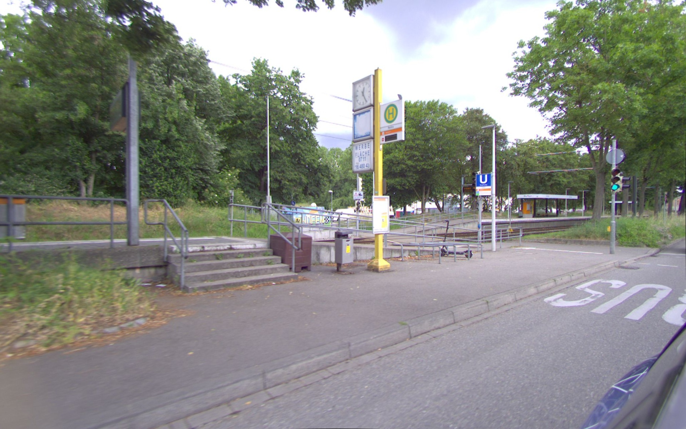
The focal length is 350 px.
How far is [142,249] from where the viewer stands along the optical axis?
6751mm

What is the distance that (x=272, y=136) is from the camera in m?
24.8

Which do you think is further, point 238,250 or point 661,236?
point 661,236

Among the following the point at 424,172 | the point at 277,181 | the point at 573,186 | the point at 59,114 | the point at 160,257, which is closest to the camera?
the point at 160,257

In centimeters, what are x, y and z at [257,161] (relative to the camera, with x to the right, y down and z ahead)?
(-594, -342, 2604)

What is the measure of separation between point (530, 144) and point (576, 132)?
3018 centimetres

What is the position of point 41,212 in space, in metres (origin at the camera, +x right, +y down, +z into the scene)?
(-12.34, 0.10, 14.72)

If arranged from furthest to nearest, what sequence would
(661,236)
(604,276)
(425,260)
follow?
1. (661,236)
2. (425,260)
3. (604,276)

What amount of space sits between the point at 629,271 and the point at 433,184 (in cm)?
2552

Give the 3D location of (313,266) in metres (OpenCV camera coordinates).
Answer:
(-0.64, 1.35, 8.89)

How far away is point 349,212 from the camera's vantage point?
34.2 ft

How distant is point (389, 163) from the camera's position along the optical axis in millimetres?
34754

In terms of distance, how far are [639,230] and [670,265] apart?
768cm

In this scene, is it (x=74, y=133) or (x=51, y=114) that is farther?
(x=74, y=133)

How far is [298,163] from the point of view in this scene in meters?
28.3

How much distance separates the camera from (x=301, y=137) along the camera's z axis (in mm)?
28968

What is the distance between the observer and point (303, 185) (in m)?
27.1

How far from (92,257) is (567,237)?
2072 cm

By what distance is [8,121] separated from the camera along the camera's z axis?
1477 centimetres

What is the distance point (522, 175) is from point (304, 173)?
3372 cm

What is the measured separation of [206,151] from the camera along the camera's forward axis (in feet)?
68.9

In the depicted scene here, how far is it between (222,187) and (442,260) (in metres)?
15.5

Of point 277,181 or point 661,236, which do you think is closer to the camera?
point 661,236
